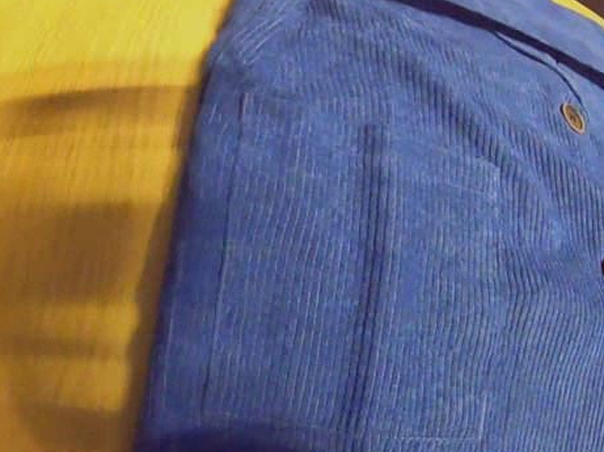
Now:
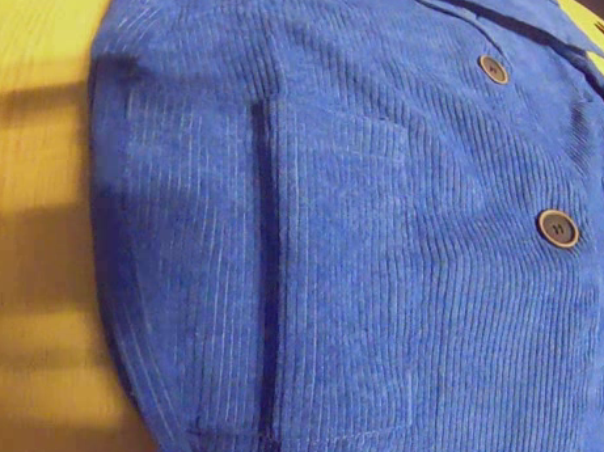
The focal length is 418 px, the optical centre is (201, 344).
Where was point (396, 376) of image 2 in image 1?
[473, 392]
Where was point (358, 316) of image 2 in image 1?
[455, 334]
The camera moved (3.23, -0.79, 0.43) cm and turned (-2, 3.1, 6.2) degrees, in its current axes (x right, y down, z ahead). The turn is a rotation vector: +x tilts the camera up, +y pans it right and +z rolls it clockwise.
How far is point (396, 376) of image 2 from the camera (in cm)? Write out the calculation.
In image 1: (473, 392)
Lens distortion: too large to triangulate
Estimated depth: about 13.8 cm
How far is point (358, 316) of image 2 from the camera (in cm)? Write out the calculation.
In image 1: (455, 334)
Lens distortion: too large to triangulate
Estimated depth: about 13.5 cm
